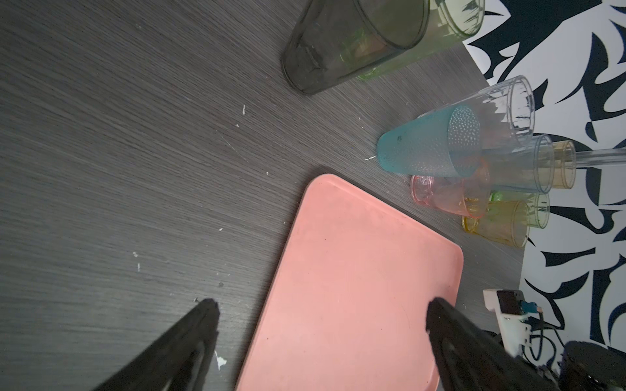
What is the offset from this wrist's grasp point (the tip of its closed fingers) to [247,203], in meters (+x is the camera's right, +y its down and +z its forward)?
(-0.078, -0.034, 0.141)

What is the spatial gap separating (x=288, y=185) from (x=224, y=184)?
70 millimetres

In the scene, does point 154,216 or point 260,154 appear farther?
point 260,154

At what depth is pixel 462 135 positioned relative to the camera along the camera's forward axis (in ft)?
0.809

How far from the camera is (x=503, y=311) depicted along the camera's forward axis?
0.339 metres

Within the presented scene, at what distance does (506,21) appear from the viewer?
0.439m

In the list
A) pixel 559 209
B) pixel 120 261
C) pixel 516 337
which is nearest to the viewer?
pixel 120 261

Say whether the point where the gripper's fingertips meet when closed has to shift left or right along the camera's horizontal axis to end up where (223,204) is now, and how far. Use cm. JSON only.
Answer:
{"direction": "left", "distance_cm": 9.9}

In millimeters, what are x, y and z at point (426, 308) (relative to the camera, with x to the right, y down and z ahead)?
(192, 209, 400)

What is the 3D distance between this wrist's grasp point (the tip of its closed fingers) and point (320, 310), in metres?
0.212

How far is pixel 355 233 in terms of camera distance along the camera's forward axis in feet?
1.026

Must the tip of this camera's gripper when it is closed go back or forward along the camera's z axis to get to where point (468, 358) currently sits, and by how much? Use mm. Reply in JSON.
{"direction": "back", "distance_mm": 25}

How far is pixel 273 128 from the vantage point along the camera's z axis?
25.0 centimetres

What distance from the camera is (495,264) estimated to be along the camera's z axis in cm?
55.4

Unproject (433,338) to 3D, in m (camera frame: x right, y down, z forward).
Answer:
(0.046, 0.058, 0.090)

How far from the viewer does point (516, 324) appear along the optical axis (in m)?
0.332

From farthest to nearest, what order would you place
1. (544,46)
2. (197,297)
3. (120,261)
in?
(544,46), (197,297), (120,261)

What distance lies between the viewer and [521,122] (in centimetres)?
28.9

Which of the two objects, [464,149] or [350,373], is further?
[350,373]

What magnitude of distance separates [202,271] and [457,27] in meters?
0.320

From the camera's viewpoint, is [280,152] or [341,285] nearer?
[280,152]

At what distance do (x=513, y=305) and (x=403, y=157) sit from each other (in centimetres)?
28.2

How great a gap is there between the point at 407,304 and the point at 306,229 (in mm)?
238

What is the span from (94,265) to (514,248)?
85.7cm

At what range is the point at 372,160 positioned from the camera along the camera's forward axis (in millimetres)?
330

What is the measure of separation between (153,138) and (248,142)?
82 mm

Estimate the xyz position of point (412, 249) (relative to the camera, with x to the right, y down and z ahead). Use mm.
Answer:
(159, 102, 380)
